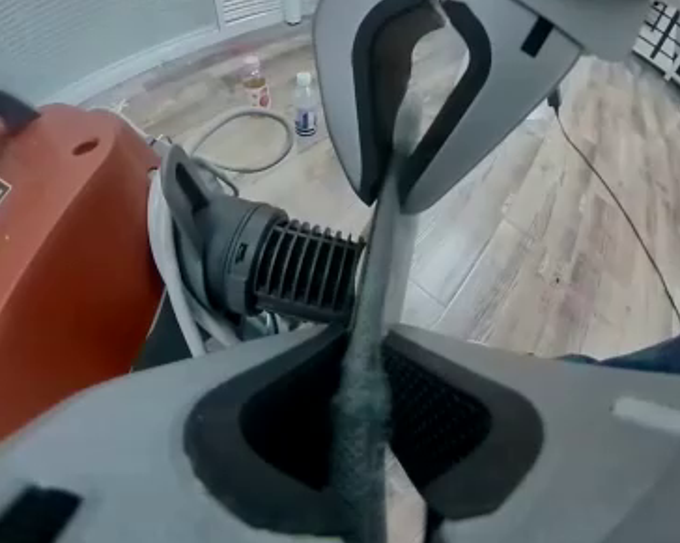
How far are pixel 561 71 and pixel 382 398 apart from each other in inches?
4.99

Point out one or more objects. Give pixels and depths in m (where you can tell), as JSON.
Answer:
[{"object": "grey dust bag", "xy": [383, 219], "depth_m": 0.115}, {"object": "orange vacuum cleaner", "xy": [21, 260]}, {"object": "wooden floor", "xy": [580, 222], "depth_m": 0.622}]

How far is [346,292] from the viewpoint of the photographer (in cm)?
13.2

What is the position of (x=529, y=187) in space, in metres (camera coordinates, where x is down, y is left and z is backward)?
(-0.206, -0.528, -0.661)

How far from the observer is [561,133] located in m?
0.773

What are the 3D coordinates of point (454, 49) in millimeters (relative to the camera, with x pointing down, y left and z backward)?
(-1011, -548, -974)

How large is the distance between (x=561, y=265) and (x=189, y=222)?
29.31 inches

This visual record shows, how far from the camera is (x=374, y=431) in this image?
0.091 meters

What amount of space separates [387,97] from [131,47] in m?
1.231

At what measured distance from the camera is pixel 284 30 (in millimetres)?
955

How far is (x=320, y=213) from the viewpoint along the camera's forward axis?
600 millimetres

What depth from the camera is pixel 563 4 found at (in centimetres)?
4.6

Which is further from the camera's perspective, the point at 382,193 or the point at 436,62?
the point at 436,62

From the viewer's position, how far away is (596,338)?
1.669 ft

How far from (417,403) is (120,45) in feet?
4.292

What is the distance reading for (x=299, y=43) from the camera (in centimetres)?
90.5

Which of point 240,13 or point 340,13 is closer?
point 340,13
